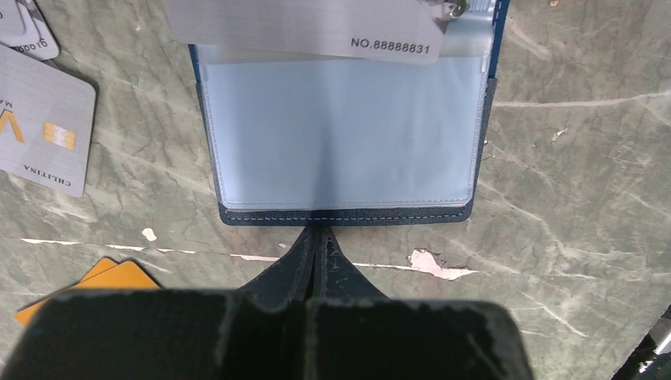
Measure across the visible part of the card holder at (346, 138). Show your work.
Physical size ~ 10.2 cm
Edge pixels: (211, 149), (490, 109)
Apparent size = sqrt((490 - 211)**2 + (149 - 109)**2) = 282 px
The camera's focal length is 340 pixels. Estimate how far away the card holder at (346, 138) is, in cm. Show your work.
Distance from the camera = focal length * physical size / apparent size = 340 * 10.2 / 282 = 12.3 cm
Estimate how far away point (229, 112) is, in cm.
11.8
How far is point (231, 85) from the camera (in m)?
0.11
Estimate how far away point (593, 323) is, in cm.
17.8
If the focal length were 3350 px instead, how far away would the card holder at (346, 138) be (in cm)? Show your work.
Distance from the camera = focal length * physical size / apparent size = 3350 * 10.2 / 282 = 121.2 cm
